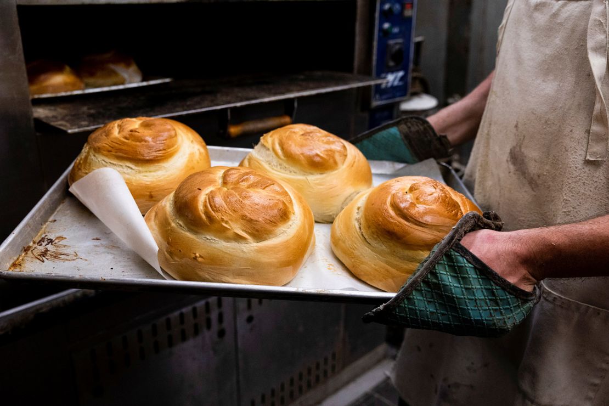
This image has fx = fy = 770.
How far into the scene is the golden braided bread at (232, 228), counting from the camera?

976 mm from the camera.

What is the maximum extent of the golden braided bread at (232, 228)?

My estimate is 215 mm.

